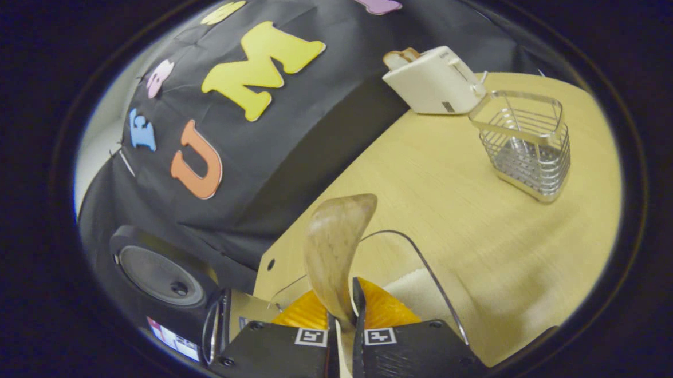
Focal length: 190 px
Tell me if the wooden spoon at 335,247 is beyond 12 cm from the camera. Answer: no
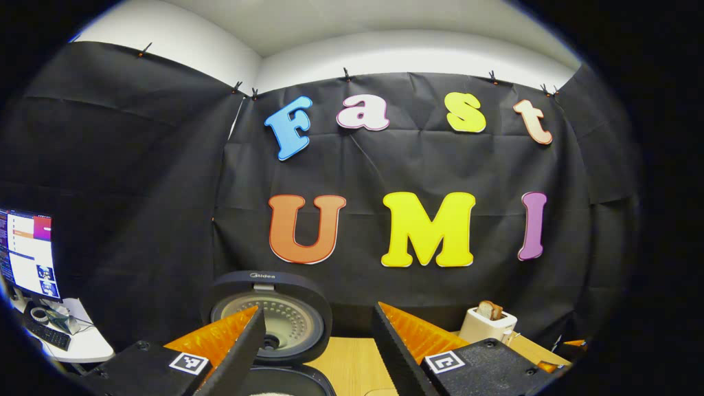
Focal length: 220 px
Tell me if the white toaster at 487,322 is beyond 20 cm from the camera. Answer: yes
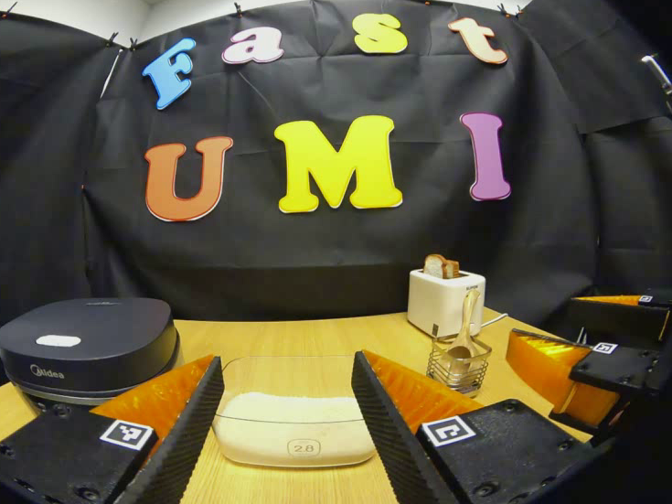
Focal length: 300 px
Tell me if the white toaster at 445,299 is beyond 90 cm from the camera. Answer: no
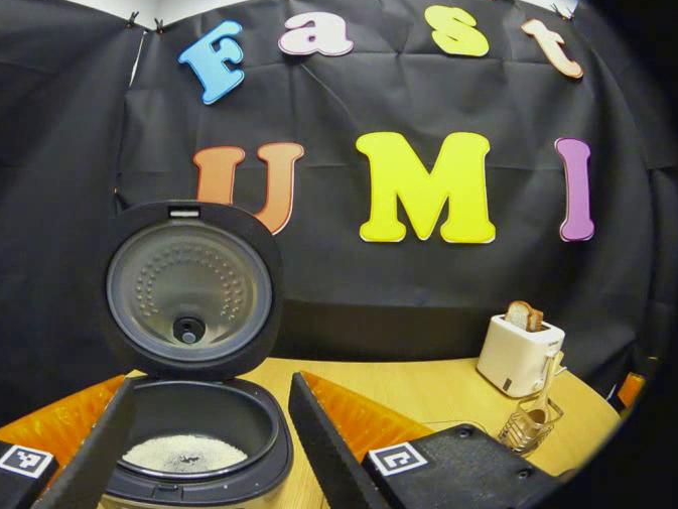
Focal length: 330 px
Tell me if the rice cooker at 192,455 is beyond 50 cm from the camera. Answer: no
